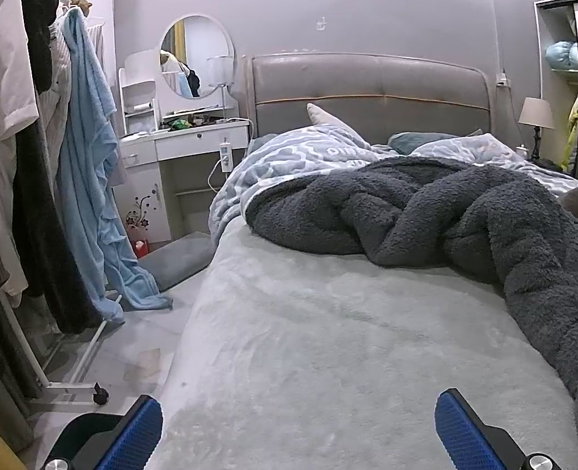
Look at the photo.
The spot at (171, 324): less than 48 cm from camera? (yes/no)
no
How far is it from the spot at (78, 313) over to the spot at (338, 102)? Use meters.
1.622 m
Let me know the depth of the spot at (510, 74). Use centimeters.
188.7 cm
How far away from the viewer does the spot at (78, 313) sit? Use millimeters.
657 mm
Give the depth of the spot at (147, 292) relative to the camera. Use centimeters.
136.6 cm
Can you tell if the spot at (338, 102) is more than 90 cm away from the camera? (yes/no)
yes
